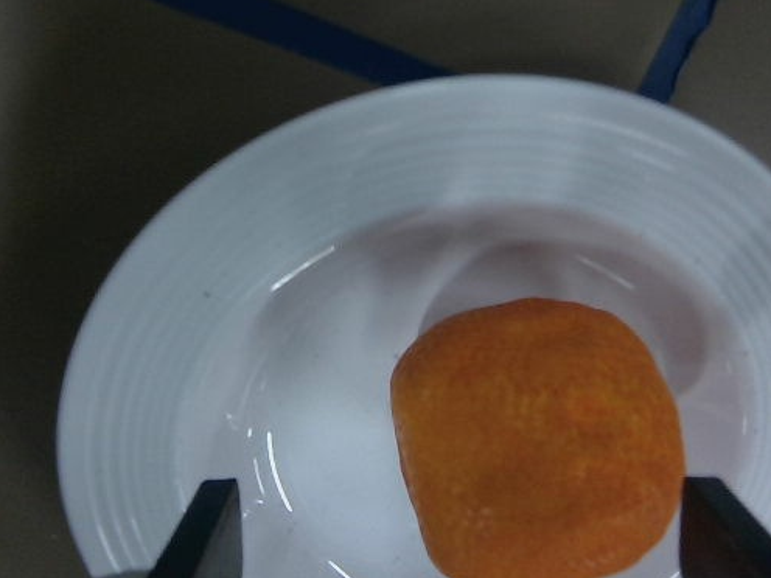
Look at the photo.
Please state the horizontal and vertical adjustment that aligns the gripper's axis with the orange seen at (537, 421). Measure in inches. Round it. 1 inch right / 1 inch up
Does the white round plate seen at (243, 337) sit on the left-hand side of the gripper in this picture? Yes
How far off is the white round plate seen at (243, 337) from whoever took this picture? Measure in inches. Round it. 7 inches
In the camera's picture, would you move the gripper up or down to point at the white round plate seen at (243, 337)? Up
